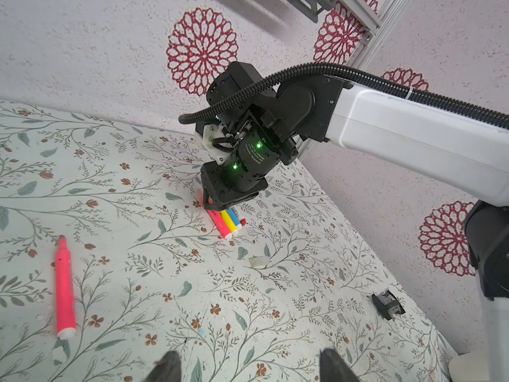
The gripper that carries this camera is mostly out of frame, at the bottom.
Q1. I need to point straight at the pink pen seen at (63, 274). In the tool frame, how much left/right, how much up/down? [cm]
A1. 20.9 cm to the left; 9.0 cm down

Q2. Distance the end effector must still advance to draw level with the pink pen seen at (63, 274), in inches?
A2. 6.6 in

